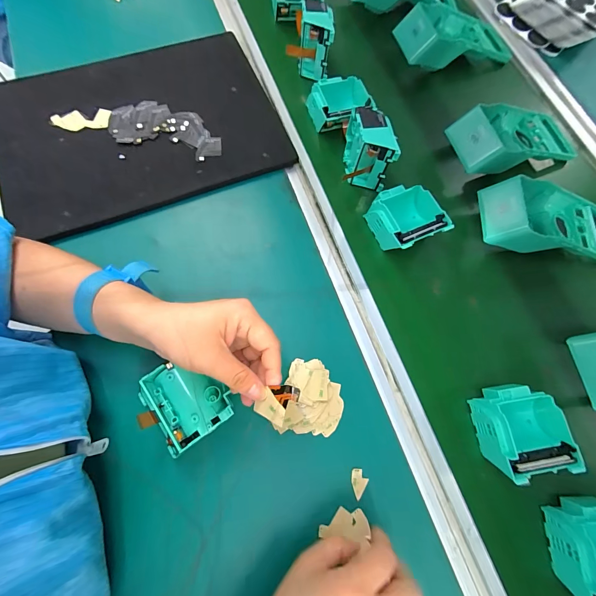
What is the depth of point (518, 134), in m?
0.405
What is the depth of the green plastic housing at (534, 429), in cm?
31.6
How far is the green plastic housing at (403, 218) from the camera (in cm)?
37.6
